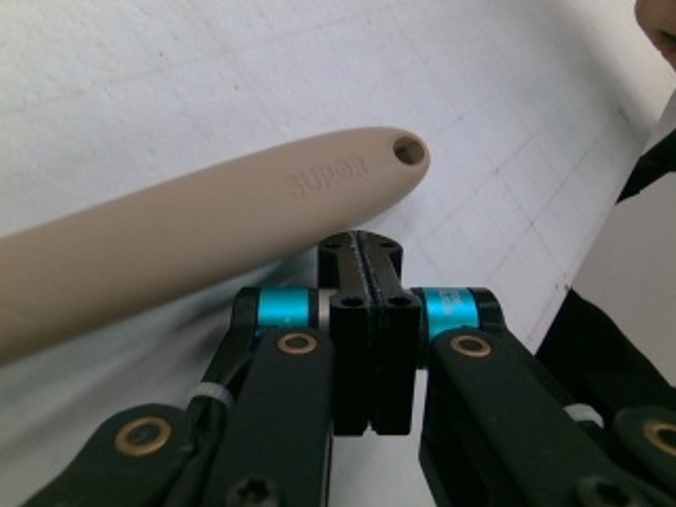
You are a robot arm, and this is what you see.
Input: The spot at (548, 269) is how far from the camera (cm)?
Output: 17.3 centimeters
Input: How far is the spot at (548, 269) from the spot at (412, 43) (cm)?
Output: 9.7 centimeters
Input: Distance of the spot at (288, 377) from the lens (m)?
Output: 0.062 meters
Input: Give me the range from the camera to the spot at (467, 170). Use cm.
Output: 16.4 centimeters
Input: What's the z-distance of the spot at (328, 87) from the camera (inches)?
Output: 5.3 inches
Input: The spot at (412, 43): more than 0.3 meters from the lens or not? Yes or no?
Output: no
